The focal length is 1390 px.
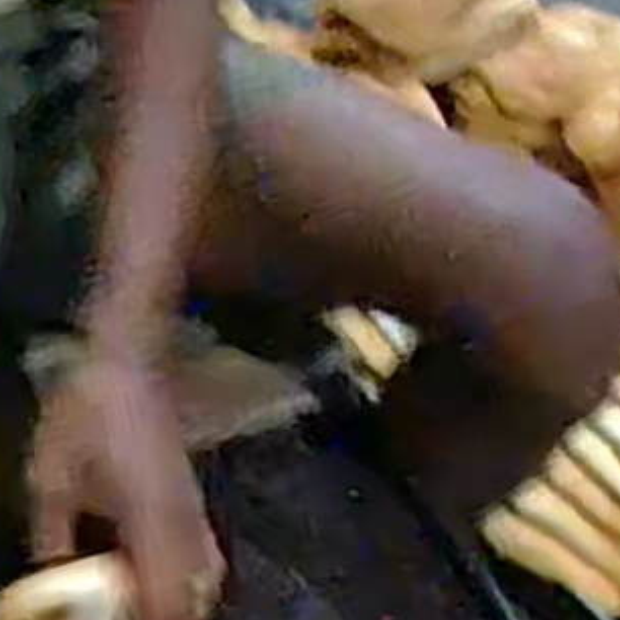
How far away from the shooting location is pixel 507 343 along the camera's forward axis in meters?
0.82

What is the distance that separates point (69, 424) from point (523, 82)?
0.71 metres

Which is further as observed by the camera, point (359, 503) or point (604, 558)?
point (604, 558)

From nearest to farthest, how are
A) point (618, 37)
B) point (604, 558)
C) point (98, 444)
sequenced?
point (98, 444), point (604, 558), point (618, 37)

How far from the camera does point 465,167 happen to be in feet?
2.63

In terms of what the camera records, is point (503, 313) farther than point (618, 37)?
No

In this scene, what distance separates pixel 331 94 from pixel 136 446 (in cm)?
26.2

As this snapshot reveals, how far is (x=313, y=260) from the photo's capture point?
0.83m

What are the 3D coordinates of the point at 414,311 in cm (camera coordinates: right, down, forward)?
(6.2, 0.1, 82.6)

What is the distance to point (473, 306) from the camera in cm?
82.0

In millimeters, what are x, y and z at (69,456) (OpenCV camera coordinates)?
(-110, 67, 639)

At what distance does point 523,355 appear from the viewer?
0.82 metres

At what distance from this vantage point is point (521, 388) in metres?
0.82

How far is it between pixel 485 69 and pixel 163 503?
695 millimetres

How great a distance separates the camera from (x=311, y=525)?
85.1 cm

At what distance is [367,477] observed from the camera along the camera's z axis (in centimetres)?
84.6

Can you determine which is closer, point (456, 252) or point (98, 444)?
point (98, 444)

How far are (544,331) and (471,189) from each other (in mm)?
93

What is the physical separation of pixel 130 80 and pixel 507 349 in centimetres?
26.8

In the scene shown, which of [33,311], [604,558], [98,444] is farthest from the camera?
[604,558]

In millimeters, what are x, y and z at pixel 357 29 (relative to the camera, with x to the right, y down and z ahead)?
(43, -253, 1245)

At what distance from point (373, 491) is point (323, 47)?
0.58m

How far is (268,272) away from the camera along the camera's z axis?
0.84 metres
